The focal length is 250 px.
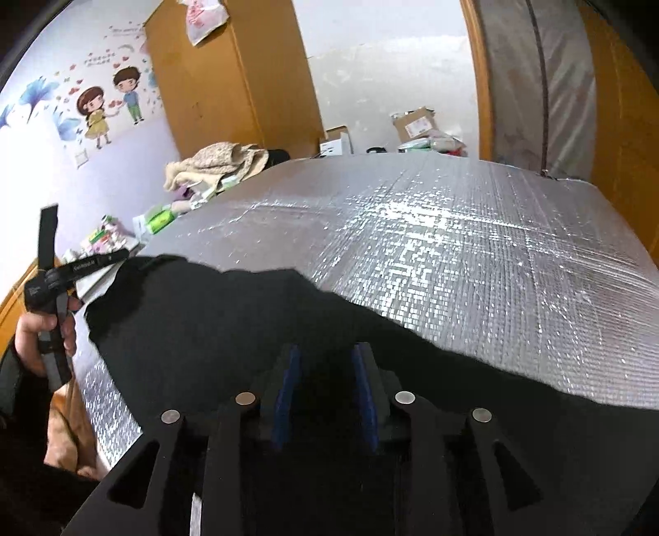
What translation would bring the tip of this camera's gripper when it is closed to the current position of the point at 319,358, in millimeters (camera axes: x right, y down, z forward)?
(-7, 13, 35)

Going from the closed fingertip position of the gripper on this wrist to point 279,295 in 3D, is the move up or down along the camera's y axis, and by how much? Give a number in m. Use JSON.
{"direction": "up", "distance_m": 0.027}

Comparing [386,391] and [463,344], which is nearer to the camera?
[386,391]

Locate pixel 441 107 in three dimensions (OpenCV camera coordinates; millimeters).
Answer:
(588, -919, 995)

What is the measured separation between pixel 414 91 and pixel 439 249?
128.9cm

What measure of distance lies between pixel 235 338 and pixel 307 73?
162.5 centimetres

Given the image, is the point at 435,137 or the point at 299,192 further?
the point at 435,137

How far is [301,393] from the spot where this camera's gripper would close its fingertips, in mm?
42

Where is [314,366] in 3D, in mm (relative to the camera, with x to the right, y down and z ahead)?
(-9, 54, 161)

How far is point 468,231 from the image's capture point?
0.849 ft

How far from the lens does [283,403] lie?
0.256 ft

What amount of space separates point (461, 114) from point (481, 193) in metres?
1.07

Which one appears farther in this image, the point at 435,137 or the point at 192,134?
the point at 192,134

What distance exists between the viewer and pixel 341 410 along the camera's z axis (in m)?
0.14

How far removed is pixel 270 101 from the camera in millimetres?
1006

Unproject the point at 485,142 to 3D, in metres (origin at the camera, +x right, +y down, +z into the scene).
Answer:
(0.819, -0.738, 0.986)

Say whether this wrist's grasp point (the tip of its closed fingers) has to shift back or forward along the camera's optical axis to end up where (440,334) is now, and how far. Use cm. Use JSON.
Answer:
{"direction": "forward", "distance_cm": 4.4}

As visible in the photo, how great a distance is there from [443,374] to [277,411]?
108mm

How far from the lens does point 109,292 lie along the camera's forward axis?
0.936ft

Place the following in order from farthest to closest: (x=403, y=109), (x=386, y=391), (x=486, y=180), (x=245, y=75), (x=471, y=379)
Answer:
(x=403, y=109)
(x=245, y=75)
(x=486, y=180)
(x=471, y=379)
(x=386, y=391)

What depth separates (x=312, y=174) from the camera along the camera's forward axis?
50.6 cm

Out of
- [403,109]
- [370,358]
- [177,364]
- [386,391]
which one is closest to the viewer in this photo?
[386,391]

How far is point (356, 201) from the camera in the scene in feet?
1.18

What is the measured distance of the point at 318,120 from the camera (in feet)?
4.45

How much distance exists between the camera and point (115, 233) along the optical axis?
98.5 cm

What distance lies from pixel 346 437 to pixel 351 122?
5.261ft

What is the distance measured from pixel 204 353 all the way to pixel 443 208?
321 millimetres
